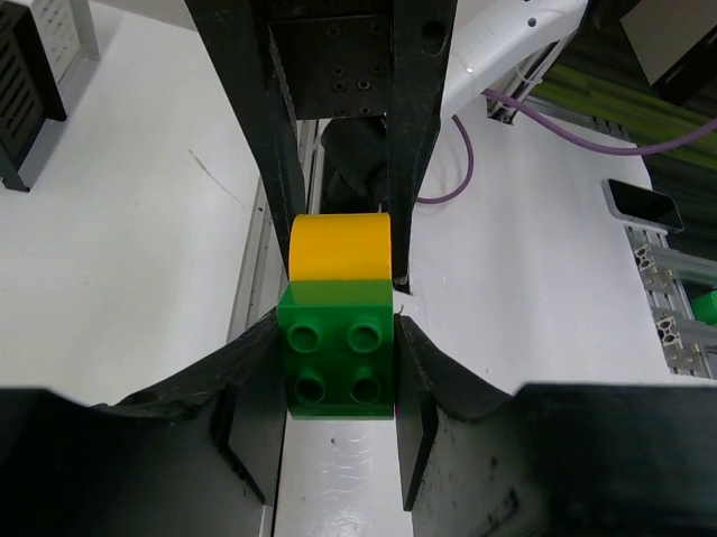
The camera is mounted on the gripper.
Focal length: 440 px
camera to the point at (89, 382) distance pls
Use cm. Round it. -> 37 cm.
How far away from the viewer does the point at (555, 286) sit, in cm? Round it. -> 59 cm.
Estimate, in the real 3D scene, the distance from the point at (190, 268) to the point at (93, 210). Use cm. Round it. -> 11 cm.
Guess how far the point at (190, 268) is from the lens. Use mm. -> 450 mm.
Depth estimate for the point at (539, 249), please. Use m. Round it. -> 0.62 m.
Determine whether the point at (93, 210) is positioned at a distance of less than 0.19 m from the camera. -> Nope.
